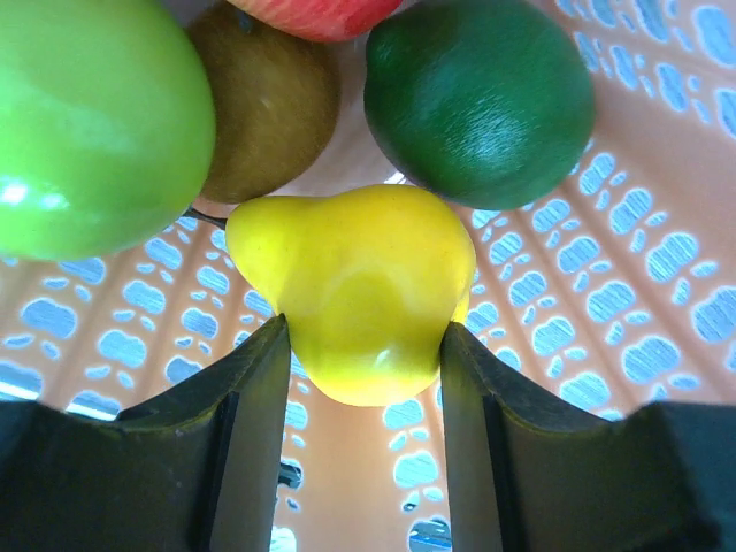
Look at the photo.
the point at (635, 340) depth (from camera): 0.13 m
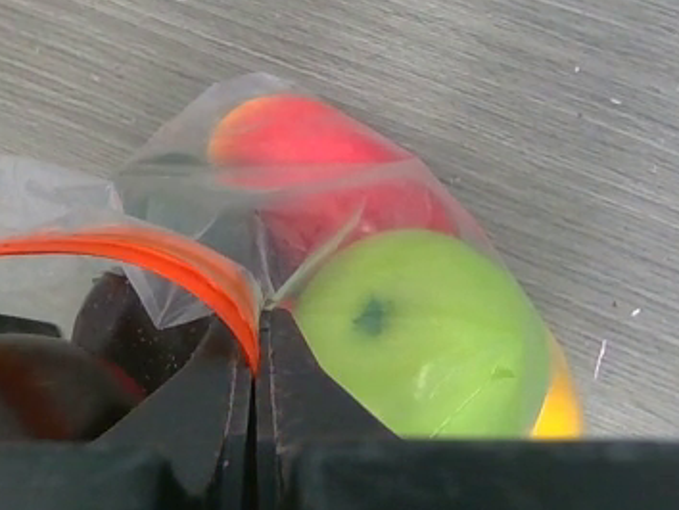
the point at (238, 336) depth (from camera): 0.12 m
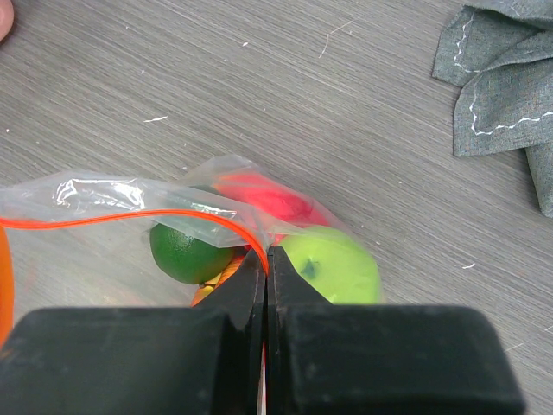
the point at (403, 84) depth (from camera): 0.34 m
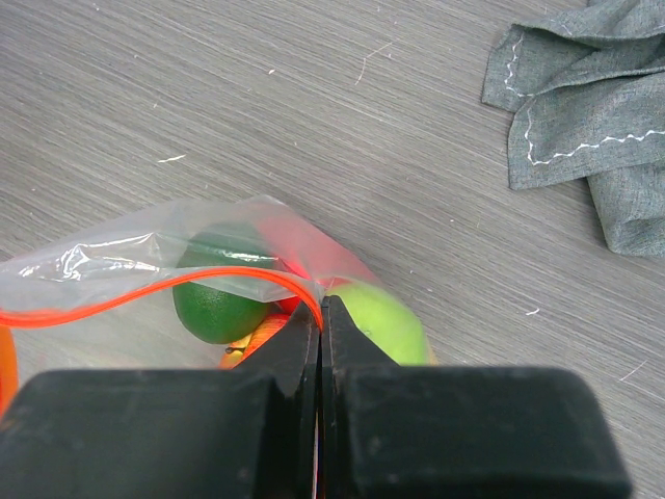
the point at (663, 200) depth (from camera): 0.31 m
